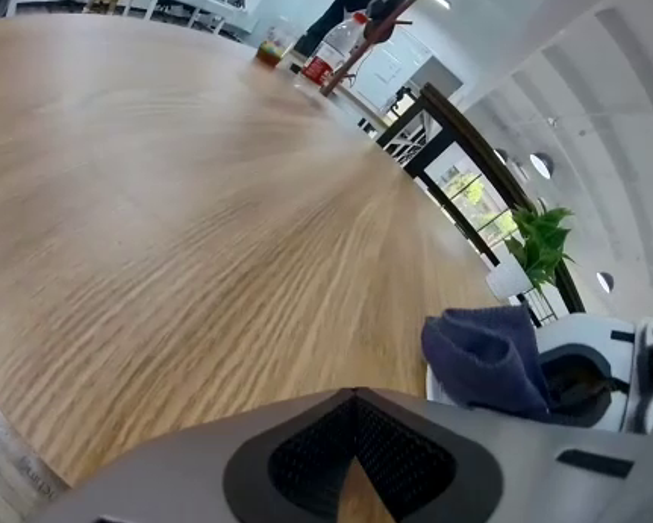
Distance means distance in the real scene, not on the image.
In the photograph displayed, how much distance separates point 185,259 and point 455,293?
1.050 ft

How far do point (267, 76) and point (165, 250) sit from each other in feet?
1.540

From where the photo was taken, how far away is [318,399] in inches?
3.57

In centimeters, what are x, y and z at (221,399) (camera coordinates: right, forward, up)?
(-4.0, 7.3, -5.0)

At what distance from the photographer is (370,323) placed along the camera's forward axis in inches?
5.84

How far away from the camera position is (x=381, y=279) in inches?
7.50

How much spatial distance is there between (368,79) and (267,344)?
5427mm

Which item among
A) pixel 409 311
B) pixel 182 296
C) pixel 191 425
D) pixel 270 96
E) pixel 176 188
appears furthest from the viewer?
pixel 270 96

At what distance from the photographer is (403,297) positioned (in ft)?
0.640

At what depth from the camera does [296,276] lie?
134 mm

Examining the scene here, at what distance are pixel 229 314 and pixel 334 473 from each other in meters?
0.081

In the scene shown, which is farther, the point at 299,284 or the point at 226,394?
the point at 299,284

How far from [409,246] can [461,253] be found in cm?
28.3

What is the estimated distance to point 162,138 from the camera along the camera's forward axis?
0.131 m

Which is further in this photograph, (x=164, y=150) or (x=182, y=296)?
(x=164, y=150)

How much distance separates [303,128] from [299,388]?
1.069ft

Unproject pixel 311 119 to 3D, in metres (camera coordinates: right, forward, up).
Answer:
(-0.030, 0.361, 0.242)

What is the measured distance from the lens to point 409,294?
0.206 m

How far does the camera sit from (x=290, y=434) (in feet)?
0.206

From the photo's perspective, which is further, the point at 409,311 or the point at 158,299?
the point at 409,311

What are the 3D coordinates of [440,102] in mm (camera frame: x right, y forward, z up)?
(353, 617, 529)

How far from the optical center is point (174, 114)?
153 millimetres

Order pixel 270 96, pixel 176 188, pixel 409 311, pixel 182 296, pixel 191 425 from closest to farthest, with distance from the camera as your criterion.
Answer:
pixel 191 425 < pixel 182 296 < pixel 176 188 < pixel 409 311 < pixel 270 96
